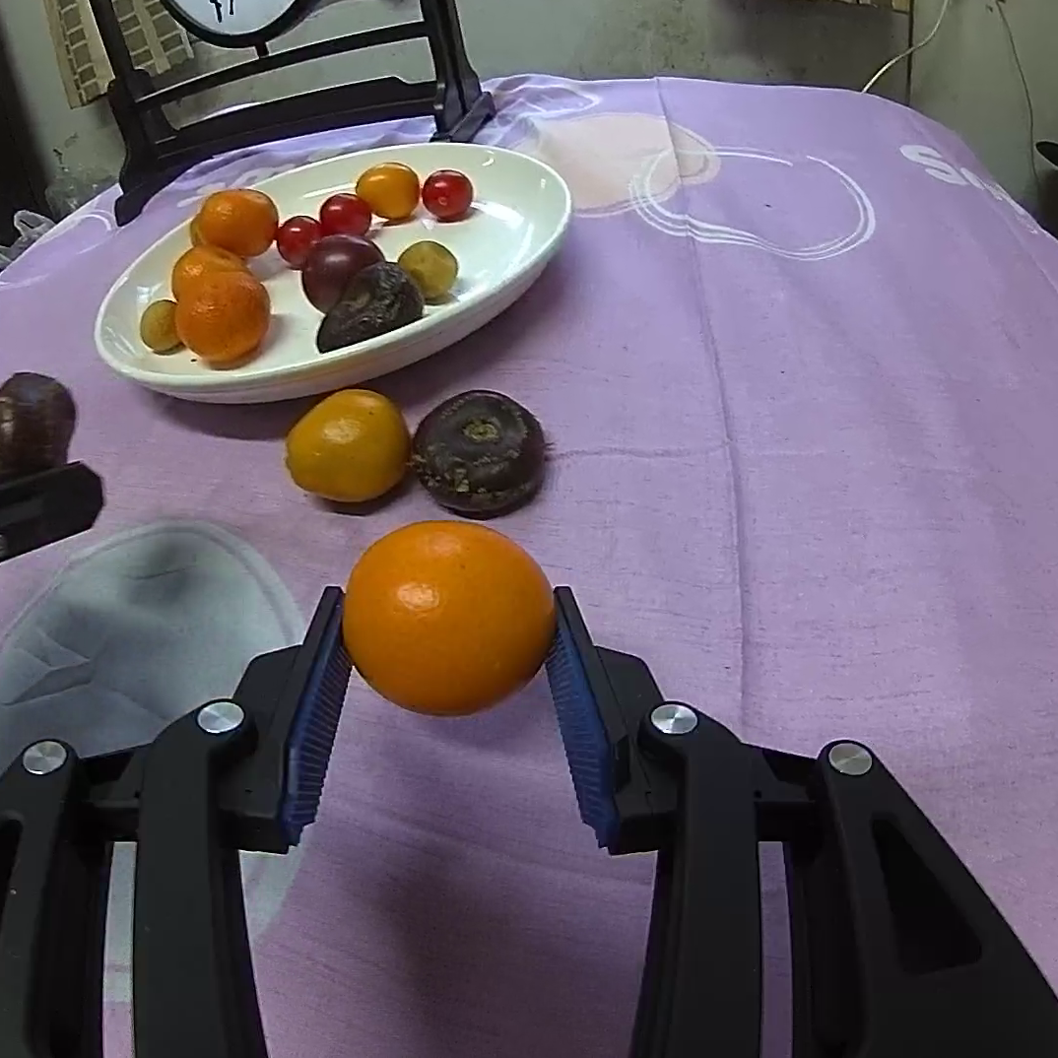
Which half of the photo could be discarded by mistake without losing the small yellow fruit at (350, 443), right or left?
right
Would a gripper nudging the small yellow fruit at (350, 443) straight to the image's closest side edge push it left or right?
left
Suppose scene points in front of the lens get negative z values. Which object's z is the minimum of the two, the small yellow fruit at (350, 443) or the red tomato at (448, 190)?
the red tomato
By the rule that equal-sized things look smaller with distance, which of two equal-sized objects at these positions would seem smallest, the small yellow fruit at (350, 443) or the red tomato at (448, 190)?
the red tomato
